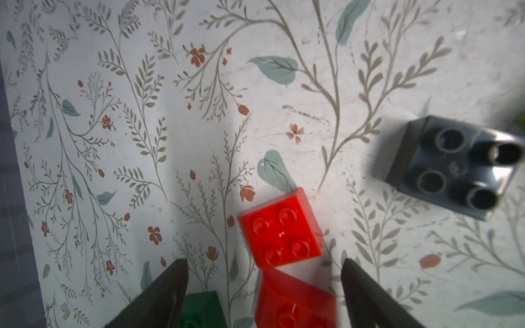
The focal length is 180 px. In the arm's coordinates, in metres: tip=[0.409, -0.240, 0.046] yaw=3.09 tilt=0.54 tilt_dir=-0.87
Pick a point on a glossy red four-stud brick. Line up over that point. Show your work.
Glossy red four-stud brick: at (279, 231)
Where the gripper would land: (267, 258)
Offset right in the picture ≈ 0.006 m
Offset up in the picture ≈ 0.015 m
Picture right, in the arm's axes = (cos(yaw), sin(yaw)) = (cos(3.09), sin(3.09)) = (-0.999, 0.052)
Picture up, in the arm's axes = (-sin(yaw), cos(yaw)) = (-0.052, -0.999)
Move = offset right × picture right + offset up × picture up = 0.006 × (-0.999, 0.052) + 0.015 × (-0.052, -0.999) = (-0.007, -0.015) m
Goal = tip + move = (0.409, -0.240) + (-0.007, -0.015) = (0.402, -0.255) m
Length of the move = √((-0.007)² + (-0.015)²) = 0.017 m
Lined up to begin with (within 0.02 m)? 0.017 < 0.02, so yes
